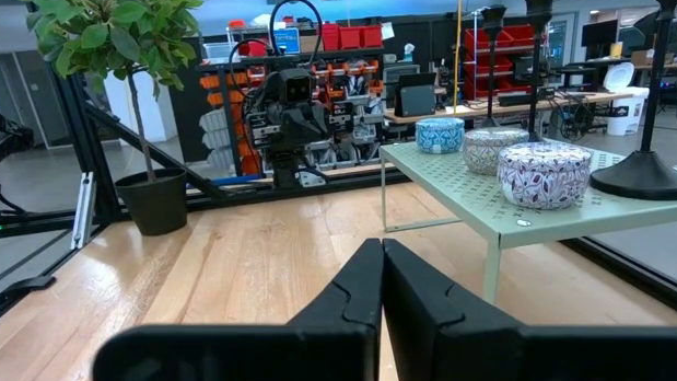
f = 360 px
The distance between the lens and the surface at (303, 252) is 0.524 metres.
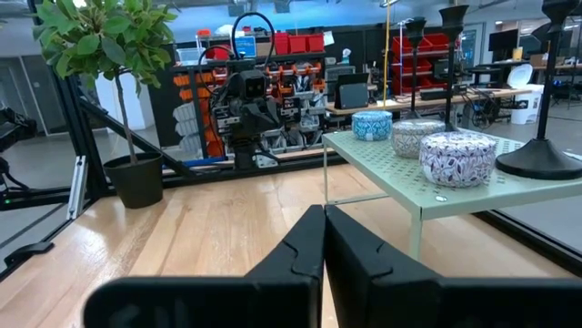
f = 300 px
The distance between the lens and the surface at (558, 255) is 0.351 metres.
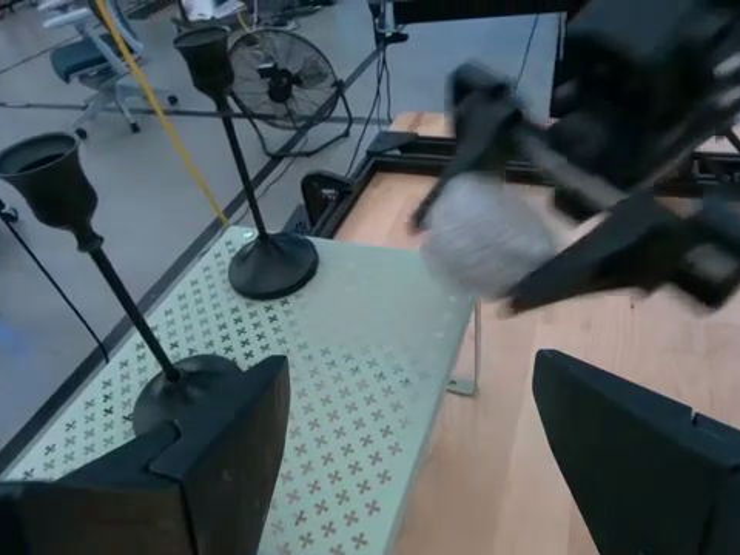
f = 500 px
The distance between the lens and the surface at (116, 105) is 3.293 metres.
